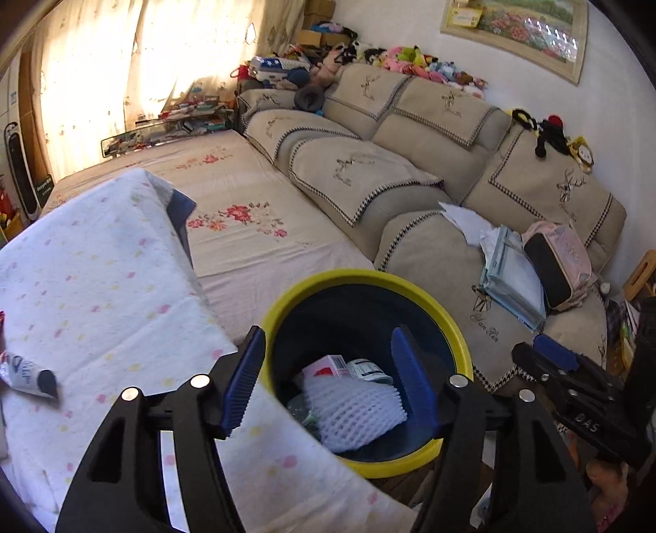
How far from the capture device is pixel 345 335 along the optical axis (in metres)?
0.351

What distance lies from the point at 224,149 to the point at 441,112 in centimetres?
149.4

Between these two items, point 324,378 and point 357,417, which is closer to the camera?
point 357,417

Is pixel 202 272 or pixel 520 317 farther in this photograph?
pixel 202 272

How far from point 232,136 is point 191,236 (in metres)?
1.331

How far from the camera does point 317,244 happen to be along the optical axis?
1.057 meters

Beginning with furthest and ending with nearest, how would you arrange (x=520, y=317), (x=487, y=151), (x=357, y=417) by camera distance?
(x=487, y=151) → (x=520, y=317) → (x=357, y=417)

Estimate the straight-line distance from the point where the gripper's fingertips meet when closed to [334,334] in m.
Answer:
0.220

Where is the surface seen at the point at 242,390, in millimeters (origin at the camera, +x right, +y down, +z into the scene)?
(-29, 43, 79)

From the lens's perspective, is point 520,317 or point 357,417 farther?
point 520,317

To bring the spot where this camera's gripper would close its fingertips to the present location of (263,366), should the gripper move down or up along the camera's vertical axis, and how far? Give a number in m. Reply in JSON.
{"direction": "down", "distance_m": 0.050}

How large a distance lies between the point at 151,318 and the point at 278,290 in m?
0.697

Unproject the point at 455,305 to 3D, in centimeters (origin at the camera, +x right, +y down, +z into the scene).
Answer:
(39.6, 10.6, 69.2)

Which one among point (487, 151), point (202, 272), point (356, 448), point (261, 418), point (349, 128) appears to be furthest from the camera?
point (349, 128)

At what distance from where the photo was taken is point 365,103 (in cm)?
146.6

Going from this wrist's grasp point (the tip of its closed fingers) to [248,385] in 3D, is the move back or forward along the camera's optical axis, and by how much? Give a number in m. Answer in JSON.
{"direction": "back", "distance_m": 0.045}

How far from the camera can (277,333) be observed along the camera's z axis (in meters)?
0.248

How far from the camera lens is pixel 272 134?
54.21 inches

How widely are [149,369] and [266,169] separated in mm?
1520

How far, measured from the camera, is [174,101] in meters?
1.715

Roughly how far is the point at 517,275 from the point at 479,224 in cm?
32.8

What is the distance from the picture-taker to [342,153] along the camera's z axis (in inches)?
42.93

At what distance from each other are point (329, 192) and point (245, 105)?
1.392 m

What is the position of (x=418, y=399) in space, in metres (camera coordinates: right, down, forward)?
(0.033, 0.045, 0.076)

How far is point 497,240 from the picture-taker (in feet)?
2.347

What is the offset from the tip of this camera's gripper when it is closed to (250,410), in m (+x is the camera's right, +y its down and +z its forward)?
(-0.049, 0.056, 0.010)

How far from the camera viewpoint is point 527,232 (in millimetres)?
698
